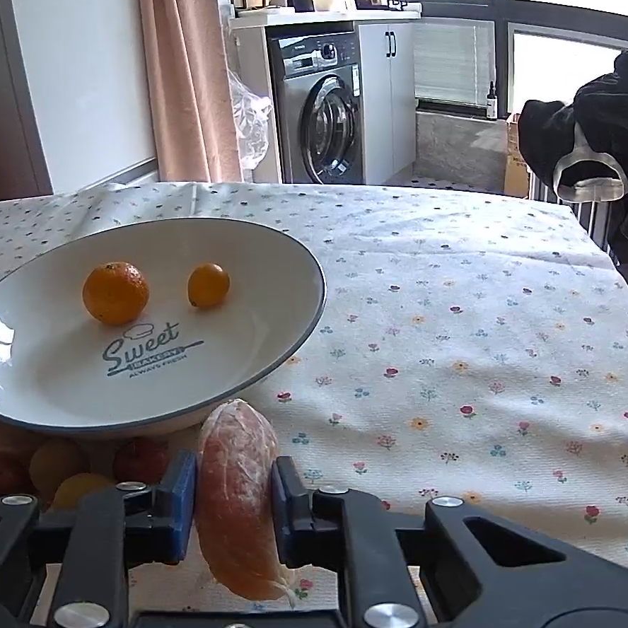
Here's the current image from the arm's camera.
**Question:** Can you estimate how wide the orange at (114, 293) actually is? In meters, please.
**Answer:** ~0.039 m

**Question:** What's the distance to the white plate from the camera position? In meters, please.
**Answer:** ~0.298 m

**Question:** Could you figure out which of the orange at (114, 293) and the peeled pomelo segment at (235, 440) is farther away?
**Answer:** The orange

